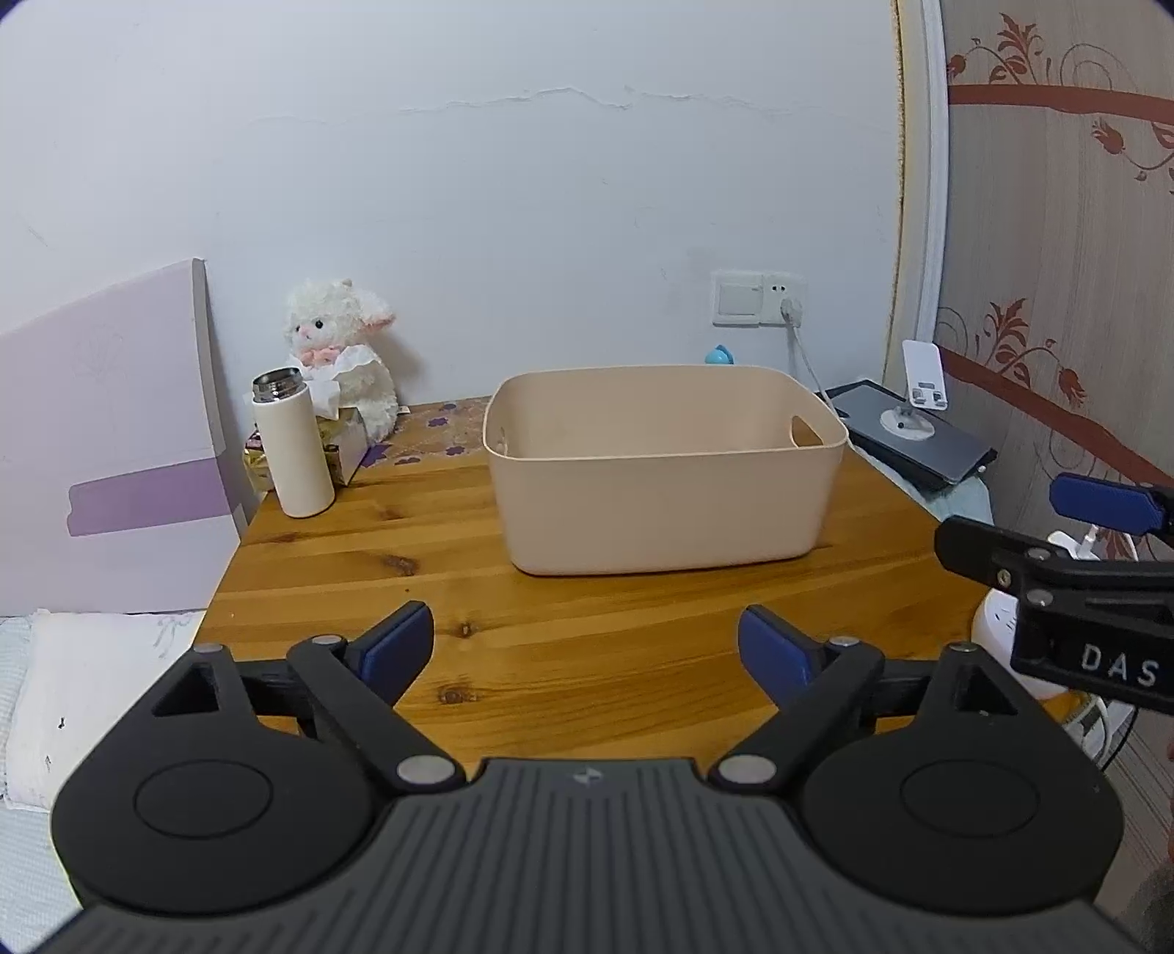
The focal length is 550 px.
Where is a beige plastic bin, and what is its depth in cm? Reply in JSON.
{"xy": [661, 499], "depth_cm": 40.8}
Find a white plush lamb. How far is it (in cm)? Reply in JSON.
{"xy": [345, 352], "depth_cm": 64.5}
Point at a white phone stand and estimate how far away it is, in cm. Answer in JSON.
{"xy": [918, 429], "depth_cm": 78.8}
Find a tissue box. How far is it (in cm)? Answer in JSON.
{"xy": [345, 440], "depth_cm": 60.7}
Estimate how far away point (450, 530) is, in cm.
52.2
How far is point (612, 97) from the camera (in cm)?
65.6
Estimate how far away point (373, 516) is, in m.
0.547
